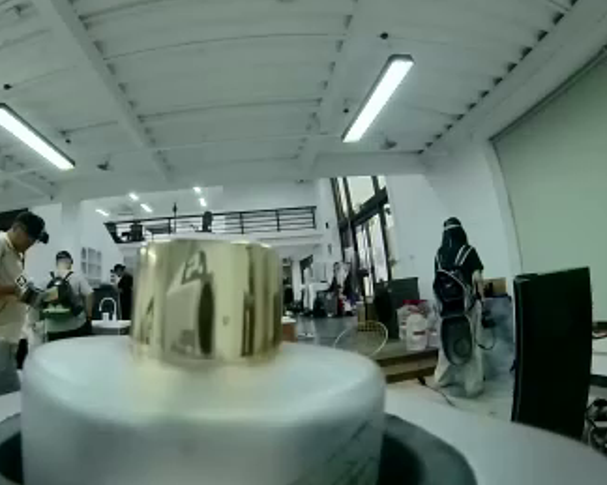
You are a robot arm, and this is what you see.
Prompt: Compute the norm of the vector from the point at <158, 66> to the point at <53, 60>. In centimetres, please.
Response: 81.7

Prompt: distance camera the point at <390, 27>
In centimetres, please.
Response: 191.0

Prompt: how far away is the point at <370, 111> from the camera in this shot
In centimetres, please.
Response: 244.4

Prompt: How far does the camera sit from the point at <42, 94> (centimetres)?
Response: 153.2

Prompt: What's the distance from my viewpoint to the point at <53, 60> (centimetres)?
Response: 130.6

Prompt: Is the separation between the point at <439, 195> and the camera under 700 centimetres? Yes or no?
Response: Yes.

